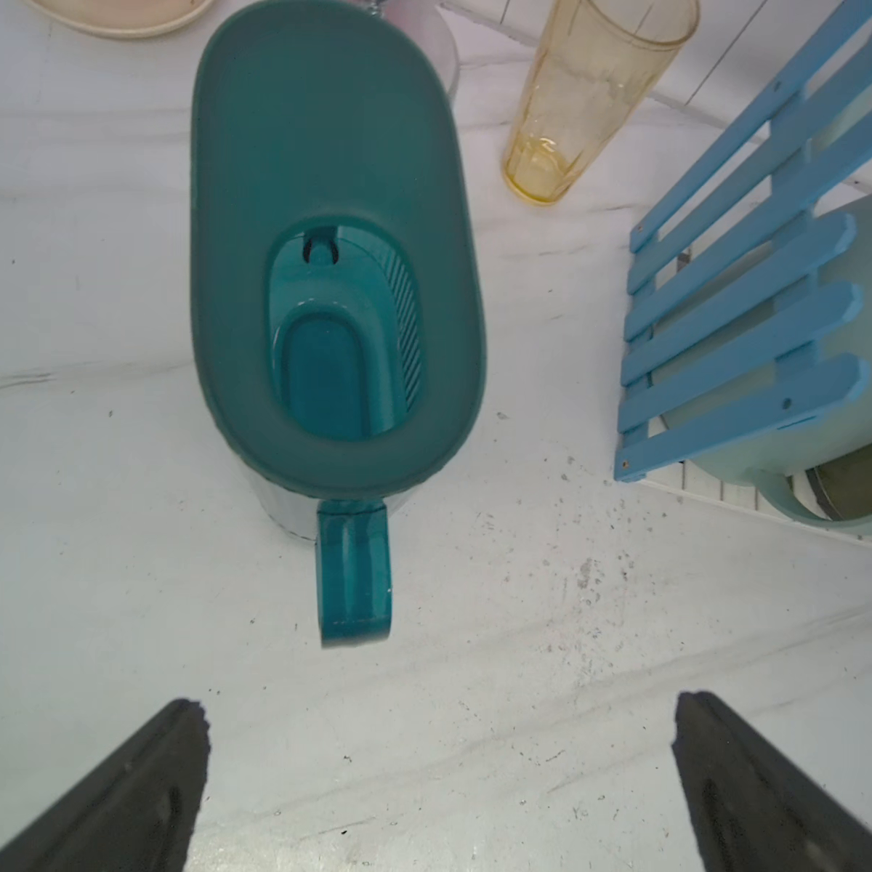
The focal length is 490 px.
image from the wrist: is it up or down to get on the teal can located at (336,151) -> up
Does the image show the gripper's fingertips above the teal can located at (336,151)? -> no
